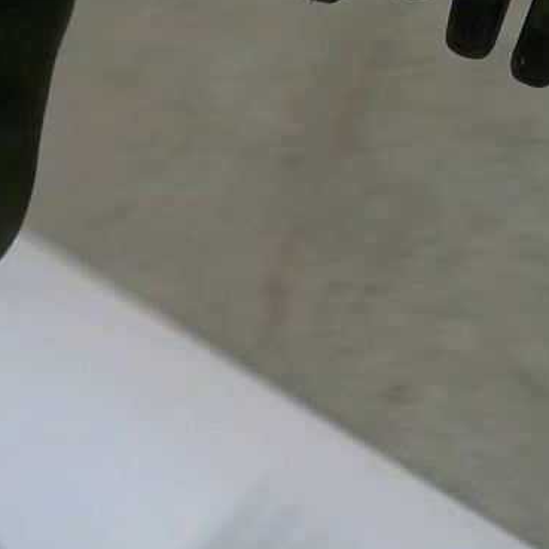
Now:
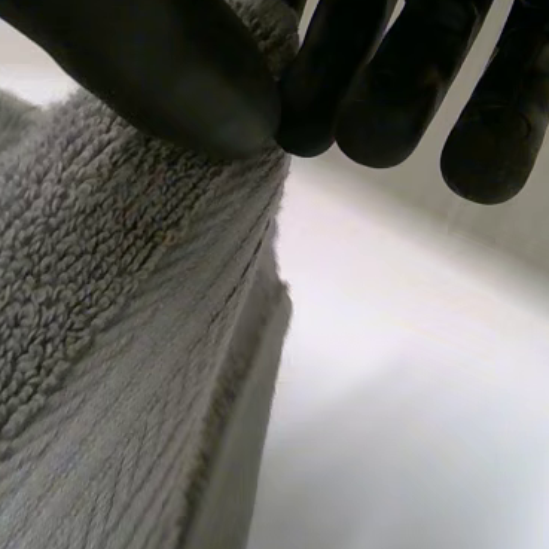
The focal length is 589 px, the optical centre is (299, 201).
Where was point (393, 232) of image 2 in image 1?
[186, 336]
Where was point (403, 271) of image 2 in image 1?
[194, 372]
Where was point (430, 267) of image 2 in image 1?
[216, 367]
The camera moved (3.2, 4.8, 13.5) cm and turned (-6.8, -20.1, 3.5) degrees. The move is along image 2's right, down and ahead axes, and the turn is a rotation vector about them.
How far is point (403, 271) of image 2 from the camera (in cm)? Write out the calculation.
Match in image 1: (194, 372)
Lens distortion: small
With the camera's turn undone = (194, 372) rotated by (6.8, 20.1, -3.5) degrees = (411, 298)
Shift in y = 298 − 271 = 27 px
Pixels from centre = 298 − 201 = 97 px
Depth = (focal length × move down − pixels from centre × move ahead) ÷ shift = (589 × 4.8 − 97 × 13.5) ÷ 27 = (2827.2 − 1309.5) ÷ 27 = 1517.7 ÷ 27 = 56.2 cm
